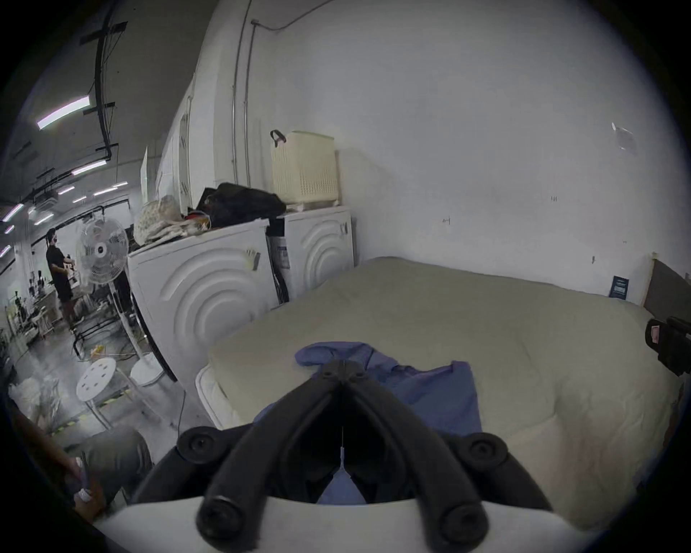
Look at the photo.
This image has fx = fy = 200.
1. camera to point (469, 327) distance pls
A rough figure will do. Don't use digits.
fifty-five centimetres
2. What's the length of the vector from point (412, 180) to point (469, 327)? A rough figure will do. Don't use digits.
ninety-three centimetres
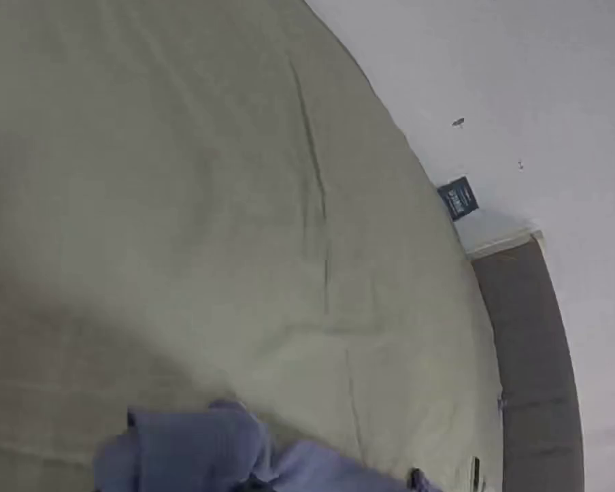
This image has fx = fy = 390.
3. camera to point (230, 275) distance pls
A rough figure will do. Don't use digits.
twenty-six centimetres
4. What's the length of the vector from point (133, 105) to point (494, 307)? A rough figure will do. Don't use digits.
one hundred forty-three centimetres
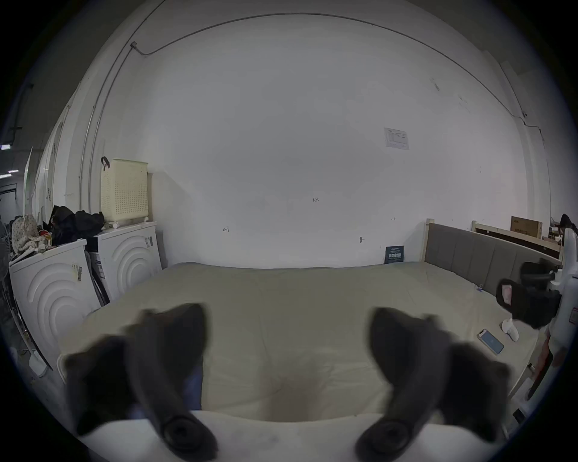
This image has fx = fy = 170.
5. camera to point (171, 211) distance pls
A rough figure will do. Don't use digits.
one hundred eighteen centimetres
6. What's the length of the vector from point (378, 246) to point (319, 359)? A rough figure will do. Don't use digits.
one hundred two centimetres
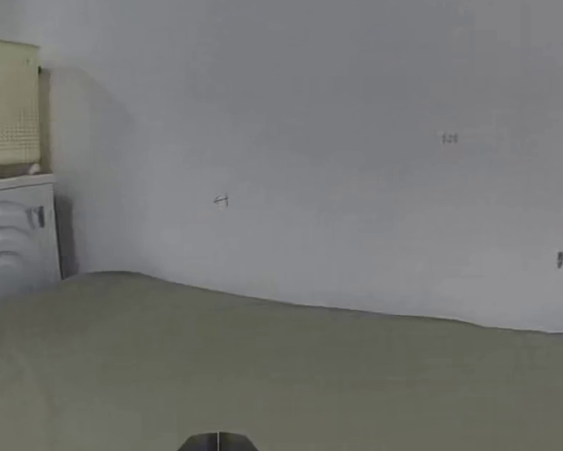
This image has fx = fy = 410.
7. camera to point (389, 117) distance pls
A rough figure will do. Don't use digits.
one hundred four centimetres
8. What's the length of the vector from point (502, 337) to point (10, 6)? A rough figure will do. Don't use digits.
two hundred eighteen centimetres
